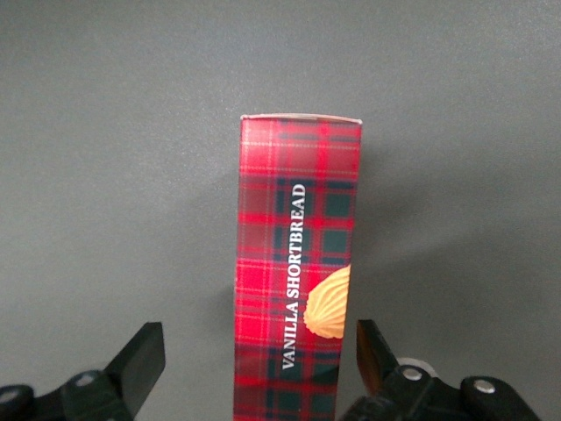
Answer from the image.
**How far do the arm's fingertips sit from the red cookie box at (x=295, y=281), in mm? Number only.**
53

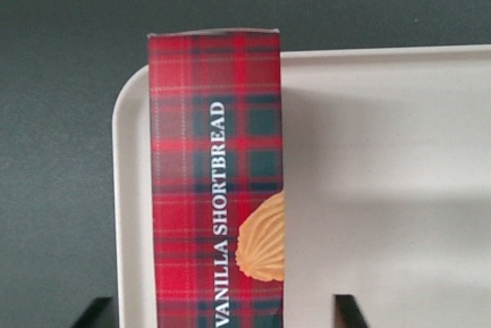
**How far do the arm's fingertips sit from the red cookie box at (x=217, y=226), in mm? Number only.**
52

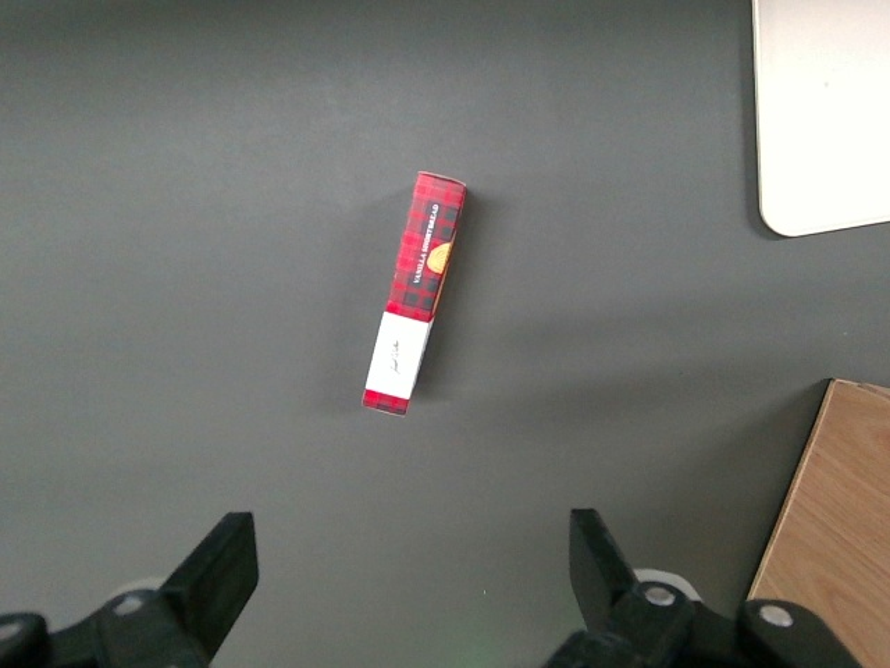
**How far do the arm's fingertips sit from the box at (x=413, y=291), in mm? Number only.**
319

